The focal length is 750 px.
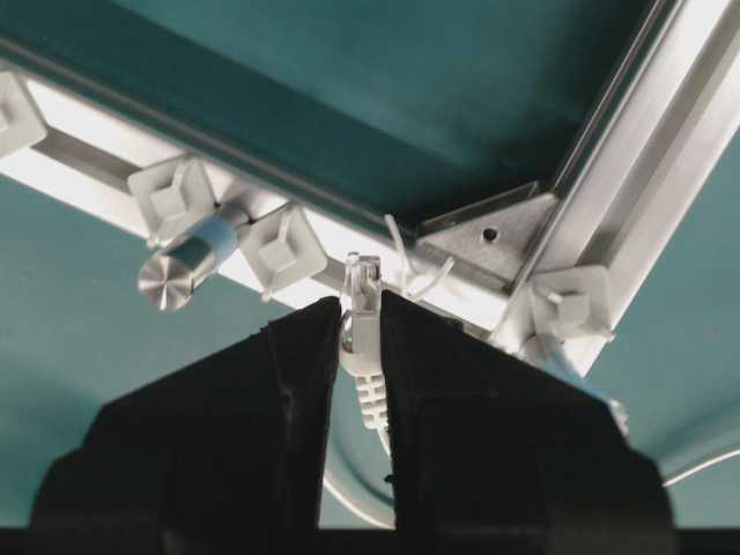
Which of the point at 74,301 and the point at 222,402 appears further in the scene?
the point at 74,301

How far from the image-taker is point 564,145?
21.9cm

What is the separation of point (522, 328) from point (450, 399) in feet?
0.389

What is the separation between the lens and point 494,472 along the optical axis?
0.248ft

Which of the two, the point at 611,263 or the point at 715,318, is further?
the point at 715,318

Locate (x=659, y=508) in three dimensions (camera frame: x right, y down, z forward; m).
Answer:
(0.028, 0.021, 0.071)

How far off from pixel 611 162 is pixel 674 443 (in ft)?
0.341

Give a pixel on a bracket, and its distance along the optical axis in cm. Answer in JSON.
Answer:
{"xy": [491, 246], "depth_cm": 20.5}

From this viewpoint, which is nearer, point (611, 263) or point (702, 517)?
point (611, 263)

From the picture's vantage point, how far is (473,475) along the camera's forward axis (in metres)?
0.075

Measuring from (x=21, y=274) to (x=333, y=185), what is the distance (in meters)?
0.109

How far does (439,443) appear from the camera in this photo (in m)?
0.080

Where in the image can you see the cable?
(365, 386)

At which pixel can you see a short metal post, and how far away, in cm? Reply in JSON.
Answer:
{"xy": [184, 267], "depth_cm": 15.4}

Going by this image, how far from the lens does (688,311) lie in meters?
0.232

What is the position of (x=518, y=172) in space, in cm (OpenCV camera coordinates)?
(4.5, -3.4, 22.3)

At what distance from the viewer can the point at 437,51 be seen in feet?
0.705

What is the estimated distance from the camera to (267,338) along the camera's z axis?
11.3 cm

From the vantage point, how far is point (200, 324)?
0.813ft

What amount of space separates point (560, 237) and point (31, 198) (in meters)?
0.164
